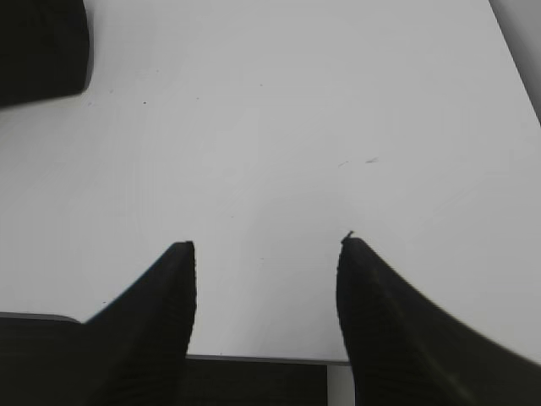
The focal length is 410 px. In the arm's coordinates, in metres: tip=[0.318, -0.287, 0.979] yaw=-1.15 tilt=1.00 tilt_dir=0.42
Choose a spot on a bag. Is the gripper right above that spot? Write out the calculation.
Bag: pixel (42, 46)
Spot straight below the gripper: (266, 378)
Error right in the picture ≈ -0.204 m
Error up in the picture ≈ 0.280 m
Picture right, in the arm's axes = (cos(yaw), sin(yaw)) = (cos(-1.15), sin(-1.15)) = (0.408, -0.913)
Picture up, in the arm's axes = (-sin(yaw), cos(yaw)) = (0.913, 0.408)
Move = error right × picture right + error up × picture up = -0.204 × (0.408, -0.913) + 0.280 × (0.913, 0.408) = (0.172, 0.300) m
Target = tip + move = (0.318, -0.287) + (0.172, 0.300) = (0.490, 0.013) m
Distance to move = √(0.172² + 0.300²) = 0.346 m
Lined up (within 0.02 m)? 0.346 ≥ 0.02, so no
